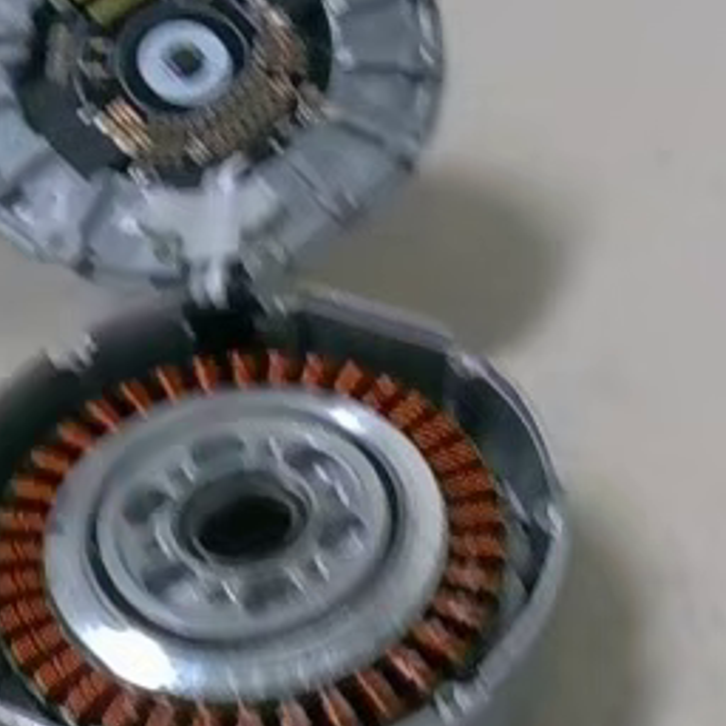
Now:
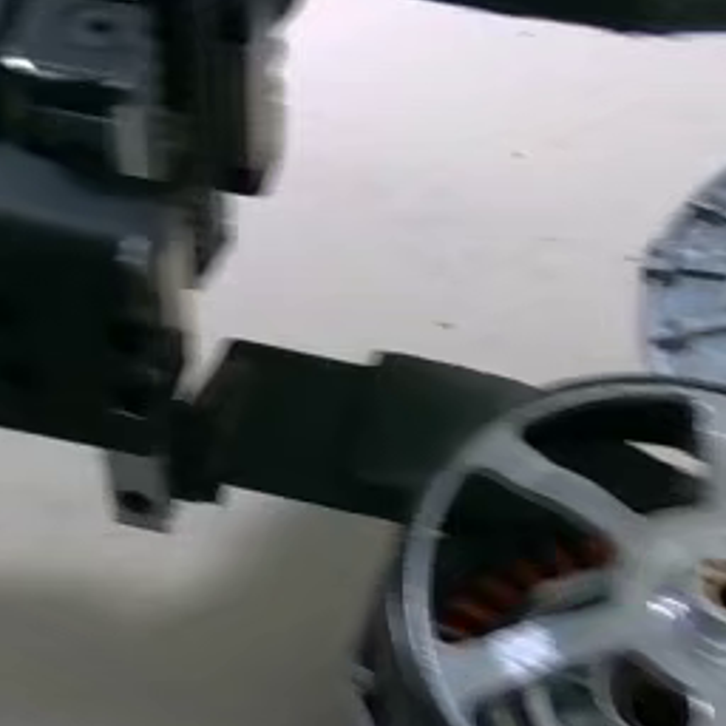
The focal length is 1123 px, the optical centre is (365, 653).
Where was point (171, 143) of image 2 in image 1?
out of view
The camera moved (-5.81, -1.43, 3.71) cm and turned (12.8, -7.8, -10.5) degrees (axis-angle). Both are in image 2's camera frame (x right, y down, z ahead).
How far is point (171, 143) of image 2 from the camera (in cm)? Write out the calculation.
Match in image 1: out of view, so can't triangulate
Estimated depth ≈ 12.0 cm
